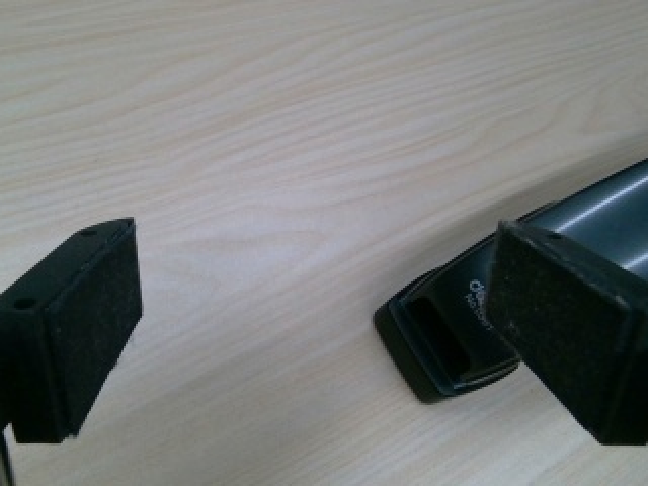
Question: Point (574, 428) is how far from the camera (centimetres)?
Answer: 20.1 cm.

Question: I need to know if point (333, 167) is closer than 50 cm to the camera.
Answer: Yes.

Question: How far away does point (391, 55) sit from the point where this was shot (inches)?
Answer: 11.6 in.

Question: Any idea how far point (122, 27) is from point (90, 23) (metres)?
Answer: 0.018 m.

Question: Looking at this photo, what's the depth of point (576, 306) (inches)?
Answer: 3.3 in.

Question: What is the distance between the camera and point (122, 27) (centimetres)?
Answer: 25.0 cm.

